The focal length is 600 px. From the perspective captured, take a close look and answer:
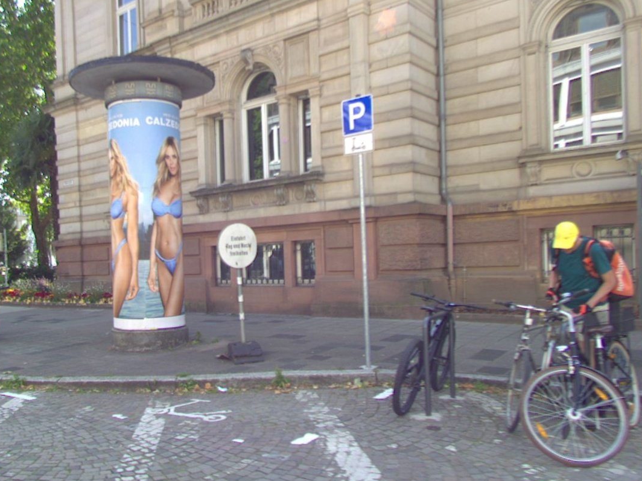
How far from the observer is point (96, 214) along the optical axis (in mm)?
18745

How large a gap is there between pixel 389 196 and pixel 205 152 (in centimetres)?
487

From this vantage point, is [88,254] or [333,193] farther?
[88,254]

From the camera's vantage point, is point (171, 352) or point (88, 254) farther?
point (88, 254)

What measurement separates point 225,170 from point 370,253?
4.11m

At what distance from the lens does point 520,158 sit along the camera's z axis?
11.8m

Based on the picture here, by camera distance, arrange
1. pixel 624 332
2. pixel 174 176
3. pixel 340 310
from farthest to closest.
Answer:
pixel 340 310, pixel 174 176, pixel 624 332

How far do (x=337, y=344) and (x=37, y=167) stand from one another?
18313mm

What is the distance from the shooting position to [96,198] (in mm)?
18782

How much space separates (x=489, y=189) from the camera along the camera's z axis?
39.8ft

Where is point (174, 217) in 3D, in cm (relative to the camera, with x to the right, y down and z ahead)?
(-234, -36, 937)

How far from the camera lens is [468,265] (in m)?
12.3

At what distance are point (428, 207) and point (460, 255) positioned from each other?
1442 mm

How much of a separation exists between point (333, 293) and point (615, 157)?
207 inches

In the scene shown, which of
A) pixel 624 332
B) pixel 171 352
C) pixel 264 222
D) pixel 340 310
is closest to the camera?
pixel 624 332

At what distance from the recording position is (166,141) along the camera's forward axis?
9358 mm

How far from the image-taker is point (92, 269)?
61.3ft

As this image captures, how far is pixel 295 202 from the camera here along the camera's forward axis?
12.8 metres

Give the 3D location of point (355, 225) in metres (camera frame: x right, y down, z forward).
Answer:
(0.62, -0.27, 12.02)

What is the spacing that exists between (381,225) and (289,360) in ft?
15.2

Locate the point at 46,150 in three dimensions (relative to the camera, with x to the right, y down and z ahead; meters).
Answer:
(-9.93, -3.21, 20.73)

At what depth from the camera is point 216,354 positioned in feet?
28.1

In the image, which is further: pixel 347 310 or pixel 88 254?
pixel 88 254
